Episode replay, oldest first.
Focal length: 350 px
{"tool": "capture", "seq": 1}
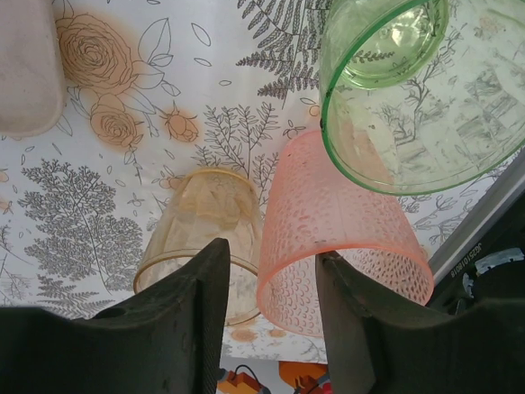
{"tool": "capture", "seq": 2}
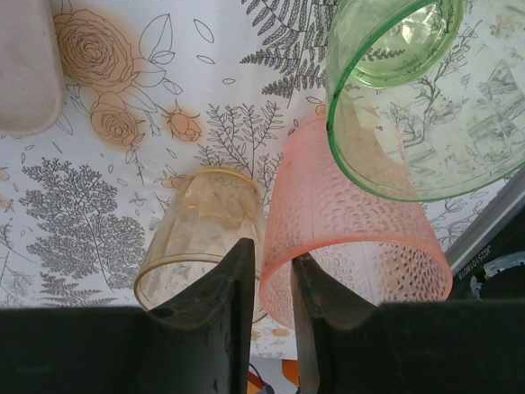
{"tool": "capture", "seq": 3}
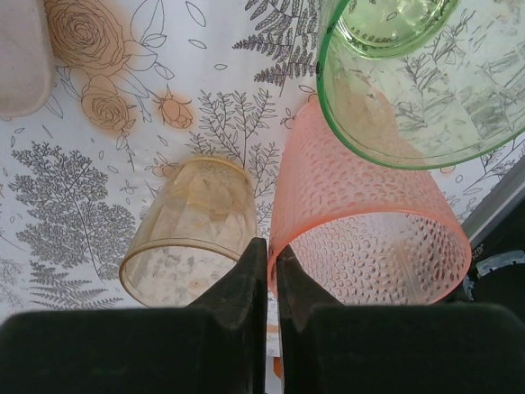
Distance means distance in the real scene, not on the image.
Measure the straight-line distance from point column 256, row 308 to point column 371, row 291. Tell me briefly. Somewhere around 102 millimeters.
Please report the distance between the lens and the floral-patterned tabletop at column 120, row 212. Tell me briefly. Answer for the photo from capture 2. Somewhere near 257 millimeters.
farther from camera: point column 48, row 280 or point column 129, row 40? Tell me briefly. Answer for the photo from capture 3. Looks like point column 48, row 280.
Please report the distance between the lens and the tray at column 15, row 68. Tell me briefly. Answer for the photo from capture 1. Roughly 181 millimeters from the viewpoint.
